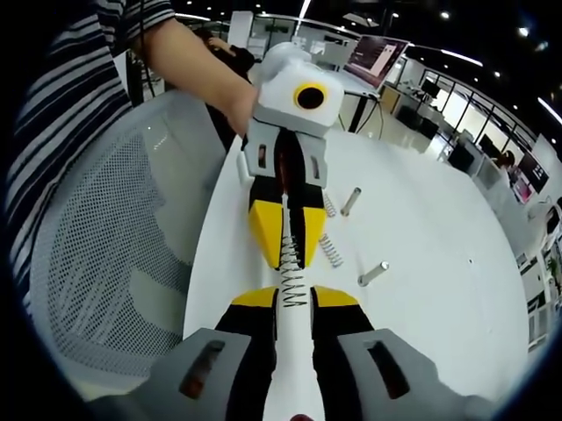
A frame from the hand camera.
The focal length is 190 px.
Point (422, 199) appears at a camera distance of 0.41 meters.
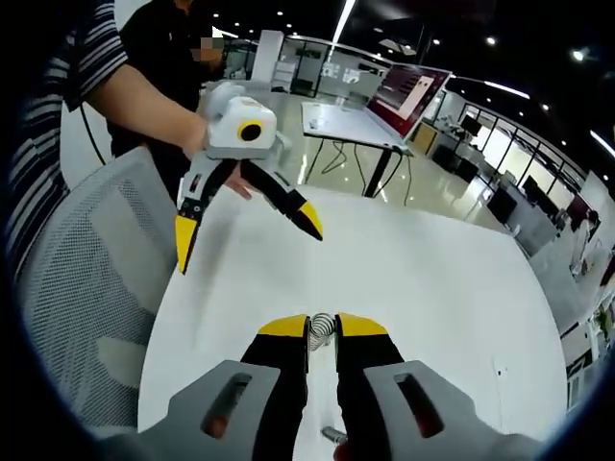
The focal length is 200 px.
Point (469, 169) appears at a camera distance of 3.62 meters.
